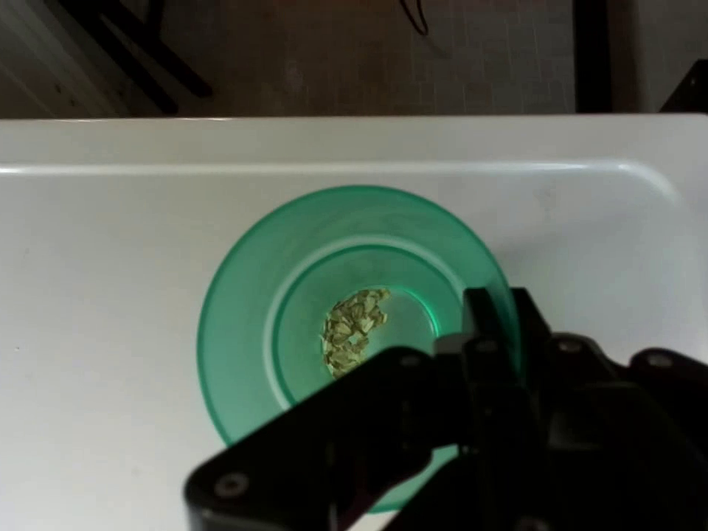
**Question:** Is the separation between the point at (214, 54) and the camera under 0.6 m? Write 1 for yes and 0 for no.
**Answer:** 0

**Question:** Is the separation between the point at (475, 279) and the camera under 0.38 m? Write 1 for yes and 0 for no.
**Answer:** 1

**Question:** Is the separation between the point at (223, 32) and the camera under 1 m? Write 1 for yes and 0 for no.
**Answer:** 0

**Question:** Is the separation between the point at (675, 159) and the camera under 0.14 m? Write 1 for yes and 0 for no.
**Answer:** 0

